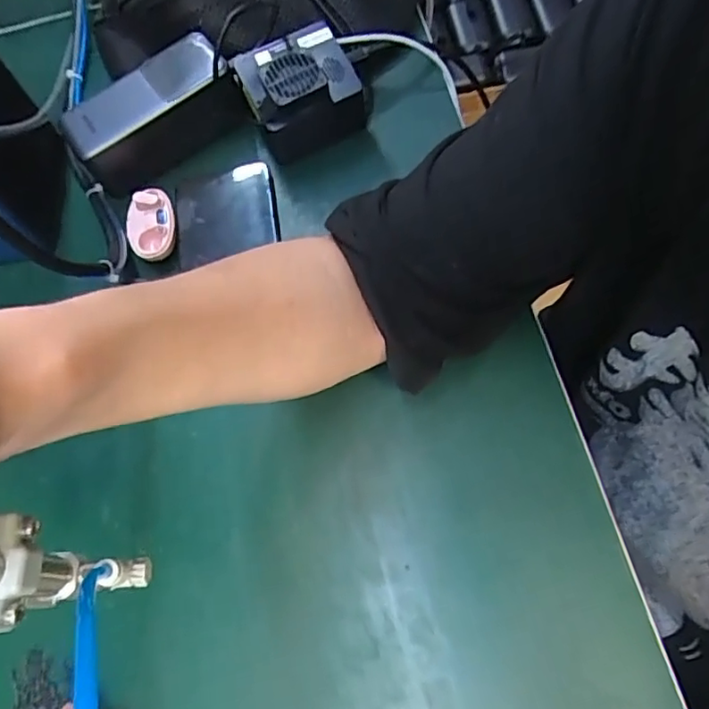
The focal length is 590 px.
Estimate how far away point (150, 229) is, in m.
0.422
